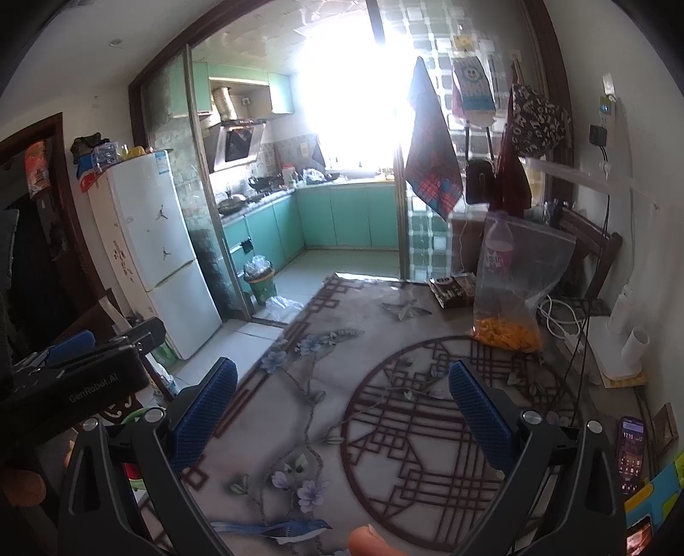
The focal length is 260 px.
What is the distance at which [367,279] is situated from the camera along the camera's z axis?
0.79 m

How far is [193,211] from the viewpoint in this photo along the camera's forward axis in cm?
167.3

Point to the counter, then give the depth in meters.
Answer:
[384,342], 0.545 meters

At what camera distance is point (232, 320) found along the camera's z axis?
79.96 inches

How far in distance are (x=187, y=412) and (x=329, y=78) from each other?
3.49 metres

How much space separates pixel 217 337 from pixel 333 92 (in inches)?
116.09

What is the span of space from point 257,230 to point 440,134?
1907mm

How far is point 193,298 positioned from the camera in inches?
67.24

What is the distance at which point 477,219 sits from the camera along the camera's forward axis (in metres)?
1.01

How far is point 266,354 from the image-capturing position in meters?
0.56

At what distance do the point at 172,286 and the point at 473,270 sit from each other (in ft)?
5.90

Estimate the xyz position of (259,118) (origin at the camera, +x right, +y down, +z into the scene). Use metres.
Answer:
(-0.955, -1.930, 2.458)

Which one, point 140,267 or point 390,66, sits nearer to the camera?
point 390,66

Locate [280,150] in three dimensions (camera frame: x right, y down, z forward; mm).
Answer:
(-849, -1854, 3167)

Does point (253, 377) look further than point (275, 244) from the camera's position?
No

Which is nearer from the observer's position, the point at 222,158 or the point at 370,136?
the point at 222,158

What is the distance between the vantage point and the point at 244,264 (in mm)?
2134

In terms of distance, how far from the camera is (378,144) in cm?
270.6
